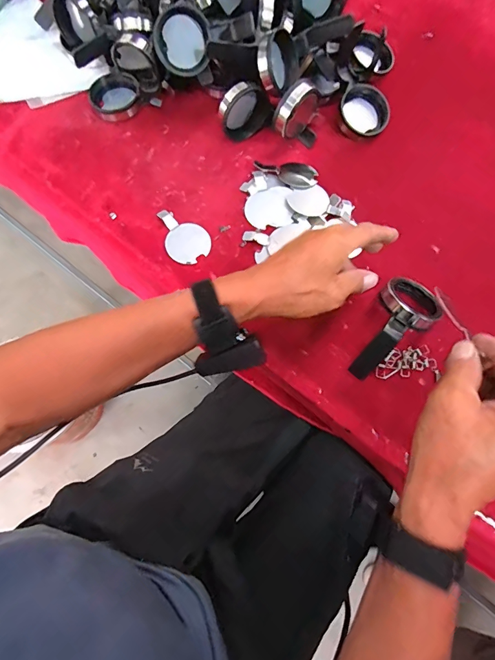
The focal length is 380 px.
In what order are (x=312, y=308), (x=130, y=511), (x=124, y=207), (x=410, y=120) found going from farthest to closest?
(x=410, y=120) > (x=124, y=207) > (x=130, y=511) > (x=312, y=308)

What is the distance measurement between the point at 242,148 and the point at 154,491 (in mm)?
448

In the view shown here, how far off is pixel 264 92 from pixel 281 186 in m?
0.125

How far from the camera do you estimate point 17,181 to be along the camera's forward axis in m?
0.492

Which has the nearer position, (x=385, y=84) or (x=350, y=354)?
(x=350, y=354)

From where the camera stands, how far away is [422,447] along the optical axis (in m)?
0.264

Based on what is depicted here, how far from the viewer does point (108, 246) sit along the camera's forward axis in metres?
0.466

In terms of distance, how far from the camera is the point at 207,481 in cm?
44.1

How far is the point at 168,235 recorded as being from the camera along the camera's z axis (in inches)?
18.38

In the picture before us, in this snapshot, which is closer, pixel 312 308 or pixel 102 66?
pixel 312 308

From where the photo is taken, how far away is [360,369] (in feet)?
1.364

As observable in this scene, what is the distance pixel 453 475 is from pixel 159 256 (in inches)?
14.51

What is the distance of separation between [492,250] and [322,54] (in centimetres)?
36.2

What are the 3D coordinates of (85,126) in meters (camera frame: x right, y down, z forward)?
(-0.222, -0.279, 0.524)

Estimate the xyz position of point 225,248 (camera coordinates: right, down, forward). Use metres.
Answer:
(-0.027, -0.101, 0.470)

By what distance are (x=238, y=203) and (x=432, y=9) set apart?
502mm

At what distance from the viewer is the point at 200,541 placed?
1.426 feet

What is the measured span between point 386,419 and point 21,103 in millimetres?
631

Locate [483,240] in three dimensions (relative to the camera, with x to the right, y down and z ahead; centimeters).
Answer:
(30.1, -11.4, 48.8)

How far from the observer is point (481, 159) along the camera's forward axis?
20.92 inches

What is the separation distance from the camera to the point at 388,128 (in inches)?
21.22

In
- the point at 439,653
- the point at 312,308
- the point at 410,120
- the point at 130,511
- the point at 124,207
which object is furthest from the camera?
the point at 410,120

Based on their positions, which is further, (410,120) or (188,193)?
(410,120)
